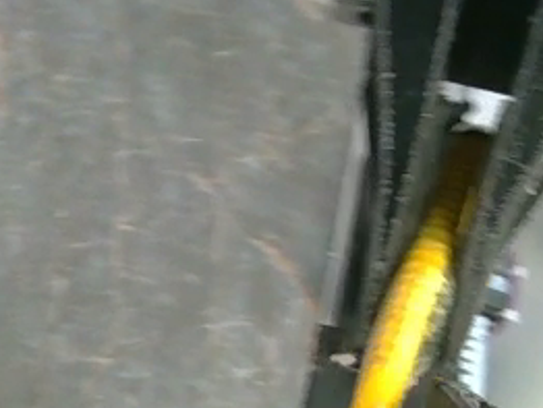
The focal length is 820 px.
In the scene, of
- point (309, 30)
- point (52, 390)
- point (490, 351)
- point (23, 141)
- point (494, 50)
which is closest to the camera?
point (494, 50)

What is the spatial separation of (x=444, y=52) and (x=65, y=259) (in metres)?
0.414

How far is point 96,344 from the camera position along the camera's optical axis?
0.513 m

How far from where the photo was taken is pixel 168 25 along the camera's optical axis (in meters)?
0.693

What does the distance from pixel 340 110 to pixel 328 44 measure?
7.5 cm

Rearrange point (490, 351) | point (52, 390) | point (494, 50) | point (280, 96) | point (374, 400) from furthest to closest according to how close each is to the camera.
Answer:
point (280, 96) > point (490, 351) > point (52, 390) > point (494, 50) > point (374, 400)

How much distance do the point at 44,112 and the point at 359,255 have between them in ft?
0.850

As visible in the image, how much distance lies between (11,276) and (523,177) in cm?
41.6

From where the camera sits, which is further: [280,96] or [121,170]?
[280,96]

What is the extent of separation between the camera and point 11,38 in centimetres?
62.9

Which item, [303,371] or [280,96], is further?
[280,96]

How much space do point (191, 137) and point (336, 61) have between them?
0.174 metres

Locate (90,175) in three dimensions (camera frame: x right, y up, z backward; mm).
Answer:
(-131, 20, -584)

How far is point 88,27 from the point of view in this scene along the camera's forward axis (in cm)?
66.2

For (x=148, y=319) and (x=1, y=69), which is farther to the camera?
(x=1, y=69)

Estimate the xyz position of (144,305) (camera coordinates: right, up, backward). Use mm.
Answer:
(-86, -69, -542)

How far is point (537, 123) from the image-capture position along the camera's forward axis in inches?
6.61

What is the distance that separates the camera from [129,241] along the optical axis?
1.854 ft

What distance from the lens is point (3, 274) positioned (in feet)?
1.700

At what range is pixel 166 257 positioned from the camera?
1.863 feet

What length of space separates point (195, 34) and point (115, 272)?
0.244m

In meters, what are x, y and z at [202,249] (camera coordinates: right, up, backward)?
(-0.050, -0.033, -0.582)

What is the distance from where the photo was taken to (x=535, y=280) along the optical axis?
0.674 meters
